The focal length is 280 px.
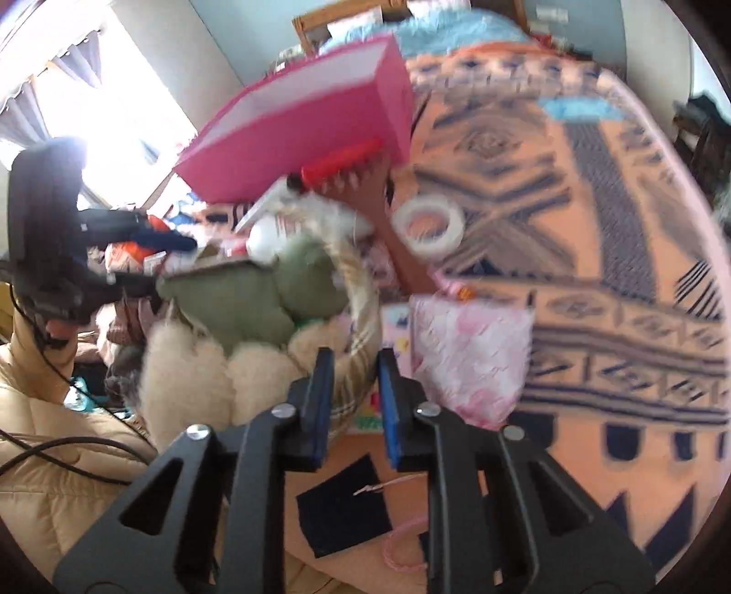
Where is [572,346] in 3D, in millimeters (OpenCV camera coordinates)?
(138, 38, 136)

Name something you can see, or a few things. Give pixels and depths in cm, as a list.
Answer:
- tape roll (430,226): 21.8 cm
- pink patterned pouch (471,357): 13.3 cm
- box (311,133): 23.5 cm
- plaid-backed strip (361,329): 11.9 cm

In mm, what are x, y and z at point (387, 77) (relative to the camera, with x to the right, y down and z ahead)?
(31, -200, 213)

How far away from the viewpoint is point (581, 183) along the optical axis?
7.11 inches

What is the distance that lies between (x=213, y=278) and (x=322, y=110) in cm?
17.1

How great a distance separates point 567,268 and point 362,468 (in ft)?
0.630

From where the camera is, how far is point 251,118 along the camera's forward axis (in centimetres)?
42.2

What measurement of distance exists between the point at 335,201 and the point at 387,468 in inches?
7.44

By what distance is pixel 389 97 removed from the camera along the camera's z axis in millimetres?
212

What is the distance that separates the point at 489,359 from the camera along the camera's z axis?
13.0cm

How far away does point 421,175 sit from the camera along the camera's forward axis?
0.811 ft

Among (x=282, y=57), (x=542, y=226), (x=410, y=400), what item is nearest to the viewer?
(x=410, y=400)

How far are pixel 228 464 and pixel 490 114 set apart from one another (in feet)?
1.253

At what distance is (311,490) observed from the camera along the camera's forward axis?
0.144 metres

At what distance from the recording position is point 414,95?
1.121 feet

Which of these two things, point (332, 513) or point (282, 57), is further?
point (282, 57)

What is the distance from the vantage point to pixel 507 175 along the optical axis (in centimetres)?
21.3

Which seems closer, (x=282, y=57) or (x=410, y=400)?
(x=410, y=400)
